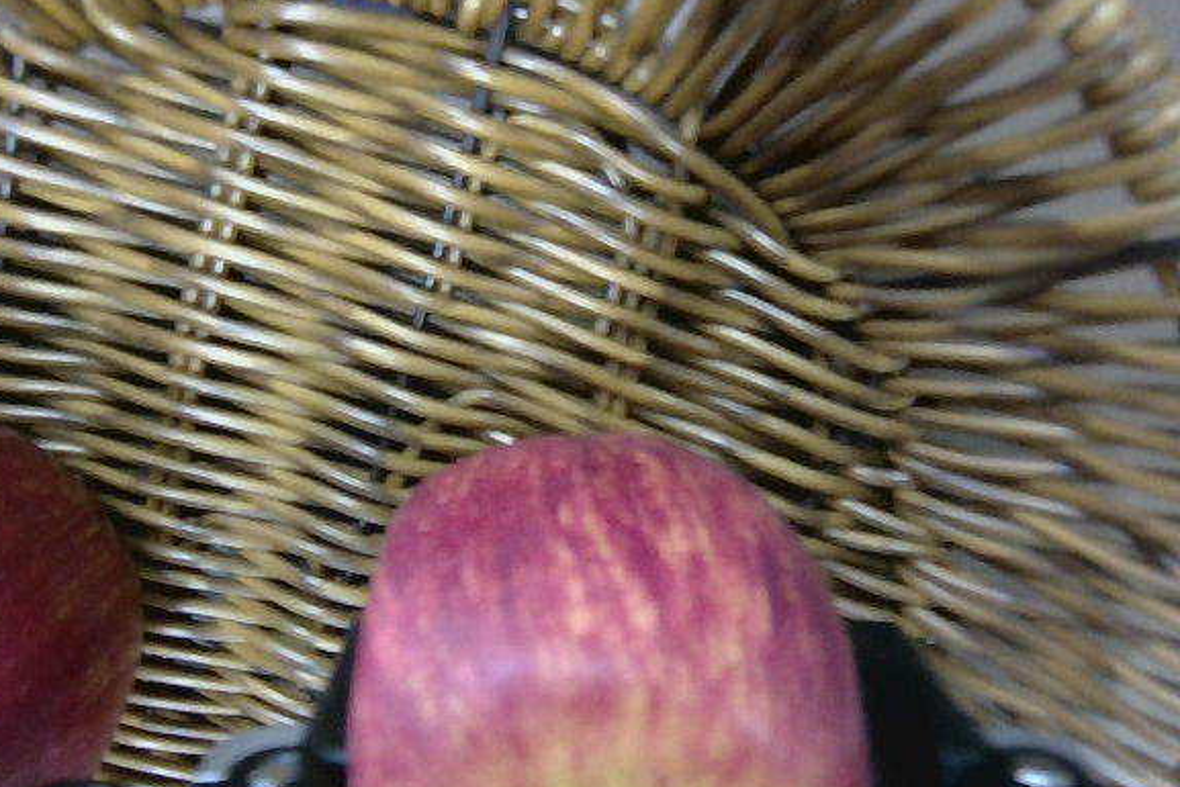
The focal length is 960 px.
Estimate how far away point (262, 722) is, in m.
0.202
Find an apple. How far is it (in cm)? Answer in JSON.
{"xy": [604, 651], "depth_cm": 10.3}
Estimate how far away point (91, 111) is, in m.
0.163
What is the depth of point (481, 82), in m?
0.158
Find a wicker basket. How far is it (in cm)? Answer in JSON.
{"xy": [295, 184], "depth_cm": 16.6}
